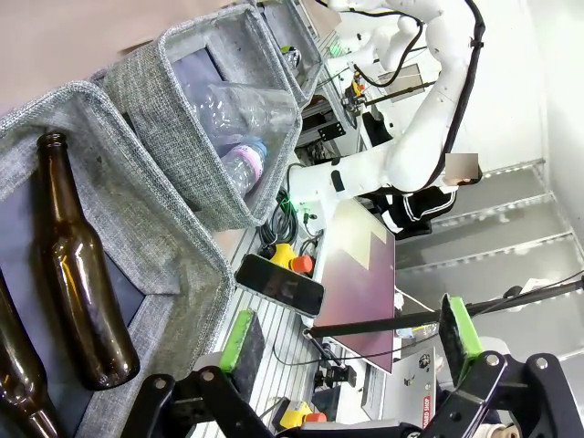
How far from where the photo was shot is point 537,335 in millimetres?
2116

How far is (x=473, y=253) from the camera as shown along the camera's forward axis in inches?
115.08

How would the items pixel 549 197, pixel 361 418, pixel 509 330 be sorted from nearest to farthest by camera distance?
pixel 361 418 → pixel 509 330 → pixel 549 197

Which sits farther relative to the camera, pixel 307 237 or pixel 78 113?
pixel 307 237

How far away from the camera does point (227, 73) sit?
0.482m

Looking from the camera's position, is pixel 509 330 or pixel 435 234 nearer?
pixel 509 330

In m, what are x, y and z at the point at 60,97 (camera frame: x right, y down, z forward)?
(-0.155, -0.085, 0.172)

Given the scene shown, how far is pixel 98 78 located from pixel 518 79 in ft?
11.976

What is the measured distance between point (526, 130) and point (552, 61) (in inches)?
36.63

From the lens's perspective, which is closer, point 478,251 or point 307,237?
point 307,237

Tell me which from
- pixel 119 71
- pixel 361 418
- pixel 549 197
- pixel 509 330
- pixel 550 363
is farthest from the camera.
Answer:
pixel 549 197

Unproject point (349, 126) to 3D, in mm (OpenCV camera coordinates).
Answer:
(346, -588, 1921)

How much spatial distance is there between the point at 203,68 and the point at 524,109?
3621mm

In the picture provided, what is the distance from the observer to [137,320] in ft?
0.888

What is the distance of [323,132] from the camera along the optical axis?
78.05 inches

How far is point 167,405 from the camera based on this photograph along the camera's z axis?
0.086m

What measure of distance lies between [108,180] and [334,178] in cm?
65.2

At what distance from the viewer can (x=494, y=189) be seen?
3264 mm

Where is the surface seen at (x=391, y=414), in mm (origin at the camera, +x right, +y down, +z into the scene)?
(310, 601, 893)

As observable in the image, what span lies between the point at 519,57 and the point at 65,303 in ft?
12.191

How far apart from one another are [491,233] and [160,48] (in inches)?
136.53

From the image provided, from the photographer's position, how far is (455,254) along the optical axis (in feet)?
9.891

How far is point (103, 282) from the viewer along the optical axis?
20.7cm
